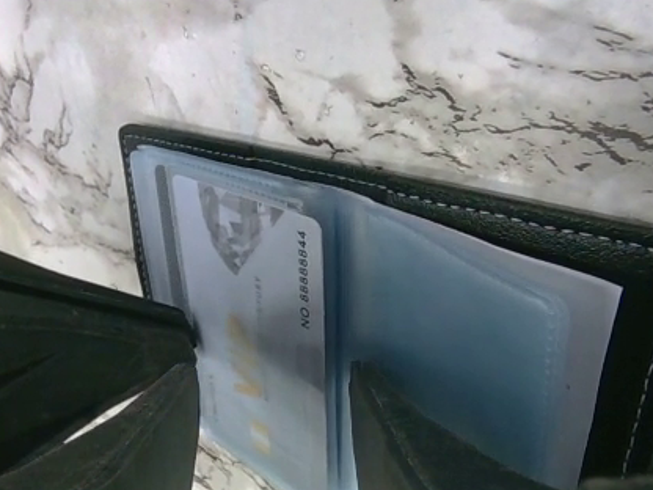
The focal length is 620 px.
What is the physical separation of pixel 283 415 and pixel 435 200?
79 mm

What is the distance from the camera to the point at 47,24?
0.690 ft

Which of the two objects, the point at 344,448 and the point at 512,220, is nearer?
the point at 512,220

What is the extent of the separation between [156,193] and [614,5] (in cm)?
12.5

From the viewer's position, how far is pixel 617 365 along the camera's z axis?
0.342ft

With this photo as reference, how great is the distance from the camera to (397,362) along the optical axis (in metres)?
0.14

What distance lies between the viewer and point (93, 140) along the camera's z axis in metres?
0.21

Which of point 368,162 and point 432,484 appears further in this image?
point 368,162

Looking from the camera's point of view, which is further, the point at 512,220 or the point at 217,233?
the point at 217,233

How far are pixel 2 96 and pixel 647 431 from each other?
26.0 cm

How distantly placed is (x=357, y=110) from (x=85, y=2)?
0.357 ft

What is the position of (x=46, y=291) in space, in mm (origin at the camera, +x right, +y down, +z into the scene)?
(-73, 12, 156)

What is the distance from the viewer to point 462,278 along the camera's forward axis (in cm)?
11.9

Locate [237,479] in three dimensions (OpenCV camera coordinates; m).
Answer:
(-0.033, 0.087, 0.222)

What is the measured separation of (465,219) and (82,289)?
0.10m

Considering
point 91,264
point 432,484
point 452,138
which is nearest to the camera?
point 432,484

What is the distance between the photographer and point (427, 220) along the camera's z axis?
124 mm

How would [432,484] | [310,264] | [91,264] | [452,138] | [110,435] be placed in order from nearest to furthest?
[432,484], [110,435], [452,138], [310,264], [91,264]

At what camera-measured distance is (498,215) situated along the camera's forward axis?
0.374 feet

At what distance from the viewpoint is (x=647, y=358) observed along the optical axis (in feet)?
0.33

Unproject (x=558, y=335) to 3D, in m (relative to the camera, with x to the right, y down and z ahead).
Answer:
(0.040, 0.016, 0.108)

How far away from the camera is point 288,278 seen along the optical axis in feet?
0.48

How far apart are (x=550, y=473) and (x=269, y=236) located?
0.260 feet
